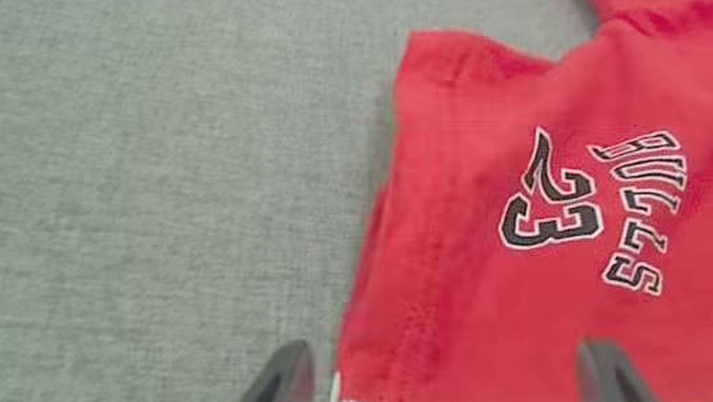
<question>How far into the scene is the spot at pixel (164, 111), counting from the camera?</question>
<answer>21.0cm</answer>
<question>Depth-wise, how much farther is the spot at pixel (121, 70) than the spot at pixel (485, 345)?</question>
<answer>4.9cm</answer>
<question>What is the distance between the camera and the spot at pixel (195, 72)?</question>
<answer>22.3cm</answer>
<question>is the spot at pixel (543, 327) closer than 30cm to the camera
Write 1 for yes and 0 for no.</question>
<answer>1</answer>
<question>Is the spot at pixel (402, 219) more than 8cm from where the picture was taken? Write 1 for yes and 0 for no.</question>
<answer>1</answer>
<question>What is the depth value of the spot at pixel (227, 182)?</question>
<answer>19.6cm</answer>
